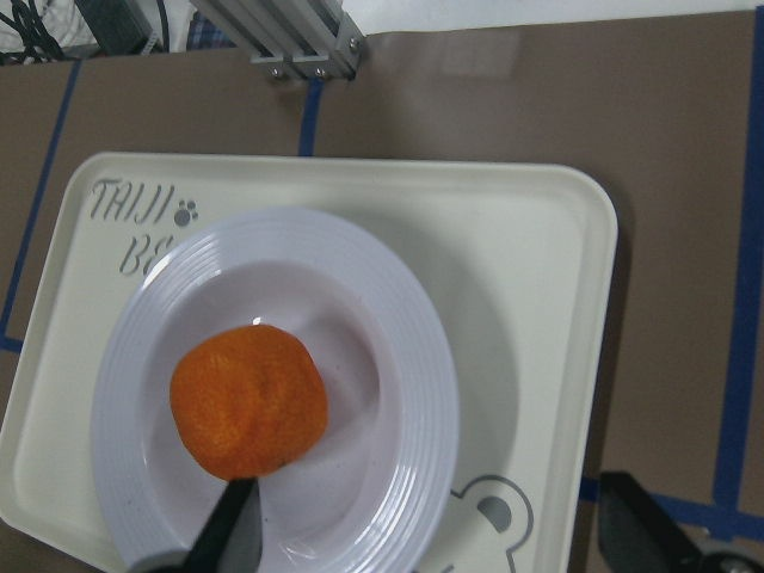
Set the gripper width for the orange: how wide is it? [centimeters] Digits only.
6.8

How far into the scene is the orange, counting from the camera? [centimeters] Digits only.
24.5

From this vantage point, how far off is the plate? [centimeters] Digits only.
27.7

